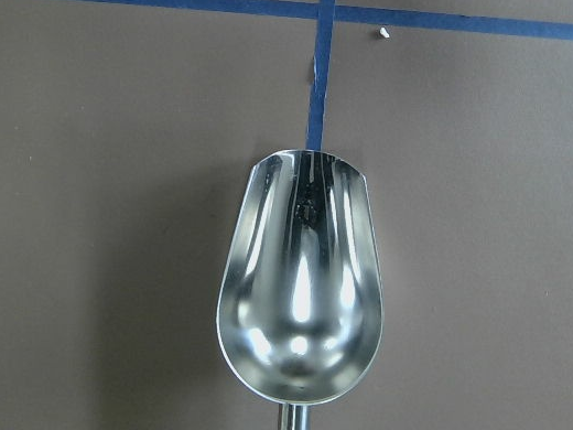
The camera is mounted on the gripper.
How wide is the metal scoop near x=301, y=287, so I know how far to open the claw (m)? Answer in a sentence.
For the metal scoop near x=301, y=287, the width is 0.097 m.
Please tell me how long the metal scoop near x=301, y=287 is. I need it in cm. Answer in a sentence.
From one end to the other, the metal scoop near x=301, y=287 is roughly 15.3 cm.
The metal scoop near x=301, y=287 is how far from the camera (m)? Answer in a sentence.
The distance between the lens and the metal scoop near x=301, y=287 is 0.306 m.
